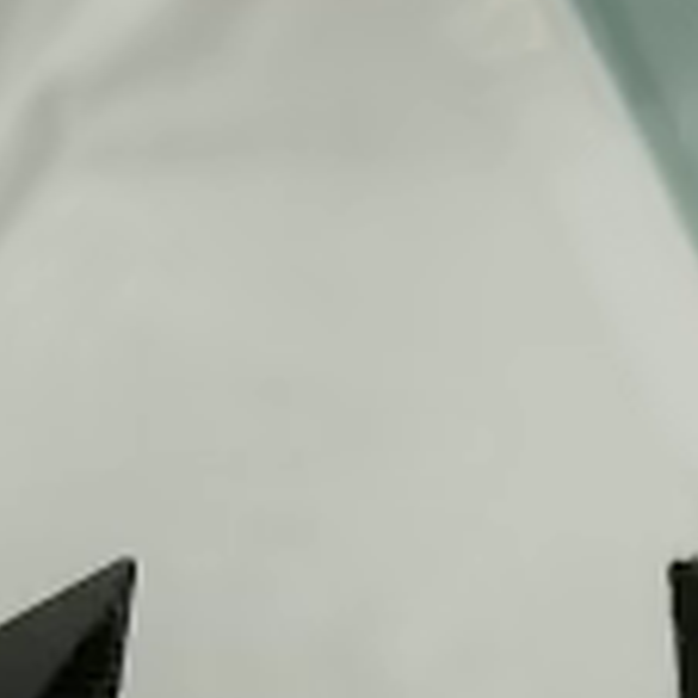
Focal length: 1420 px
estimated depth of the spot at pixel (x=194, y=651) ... 14.4in
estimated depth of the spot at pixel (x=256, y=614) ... 13.9in
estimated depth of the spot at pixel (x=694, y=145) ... 11.2in
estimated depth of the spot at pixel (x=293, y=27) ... 12.7in
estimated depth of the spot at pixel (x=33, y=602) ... 15.3in
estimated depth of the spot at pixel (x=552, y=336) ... 12.0in
